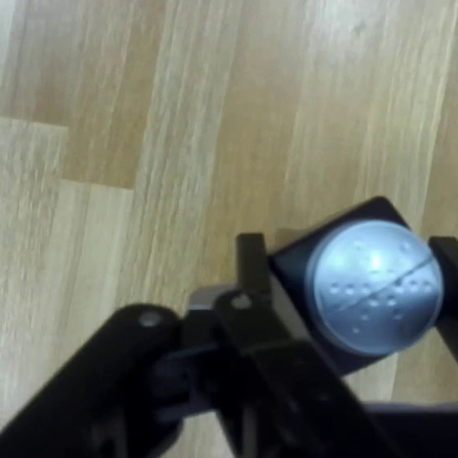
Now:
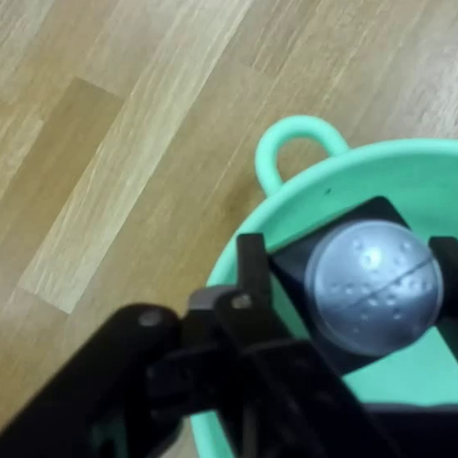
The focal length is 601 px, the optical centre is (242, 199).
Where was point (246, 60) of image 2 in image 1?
out of view
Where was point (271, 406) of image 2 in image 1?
on the gripper
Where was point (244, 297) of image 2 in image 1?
on the gripper
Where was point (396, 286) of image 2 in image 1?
moved
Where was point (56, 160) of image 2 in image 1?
hidden
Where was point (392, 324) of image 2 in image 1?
moved
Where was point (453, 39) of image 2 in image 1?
out of view
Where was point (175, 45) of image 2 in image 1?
[379, 154]
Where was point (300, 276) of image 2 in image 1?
moved
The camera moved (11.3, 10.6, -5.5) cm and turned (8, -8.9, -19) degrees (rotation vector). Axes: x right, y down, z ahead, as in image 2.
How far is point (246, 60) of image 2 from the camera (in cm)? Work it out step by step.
Match in image 1: out of view, so can't triangulate
Estimated depth ~ 26.7 cm
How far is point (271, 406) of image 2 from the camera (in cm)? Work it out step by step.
Match in image 1: it moves with the camera, so can't triangulate
Estimated depth ~ 9.0 cm
